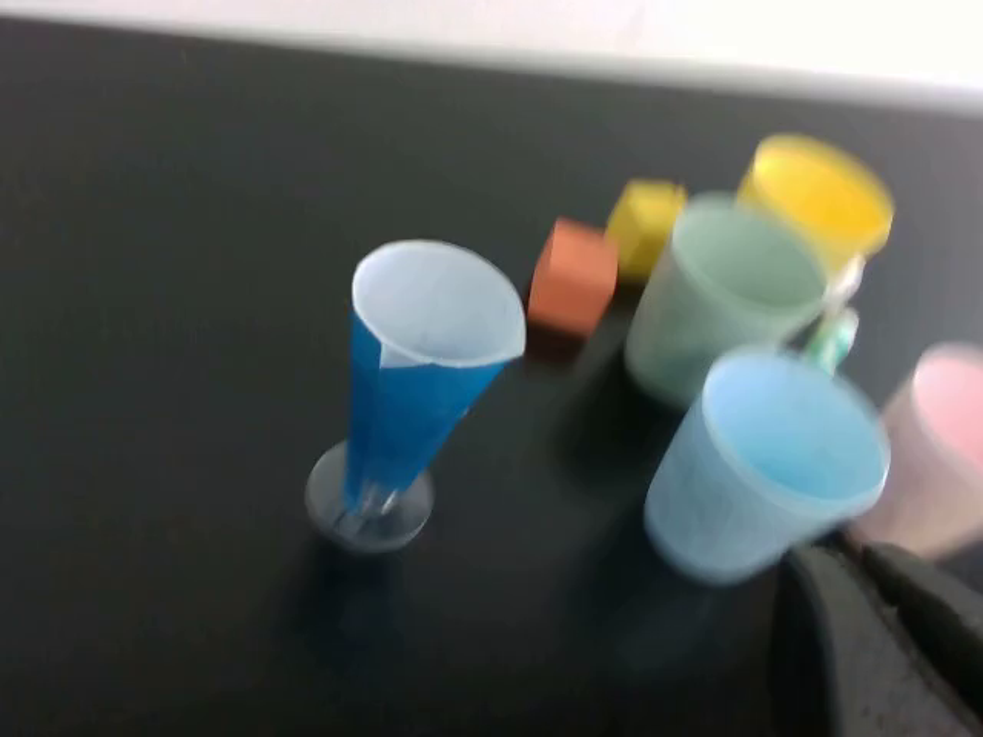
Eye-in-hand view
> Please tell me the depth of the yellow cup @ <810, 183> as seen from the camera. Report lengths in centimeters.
50.4 cm.
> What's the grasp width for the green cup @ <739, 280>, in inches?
2.6 in.
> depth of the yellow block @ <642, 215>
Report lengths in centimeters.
50.8 cm.
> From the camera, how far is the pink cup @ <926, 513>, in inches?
16.1 in.
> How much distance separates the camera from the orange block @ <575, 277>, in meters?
0.462 m.
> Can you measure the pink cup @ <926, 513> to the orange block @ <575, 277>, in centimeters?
19.1 cm.
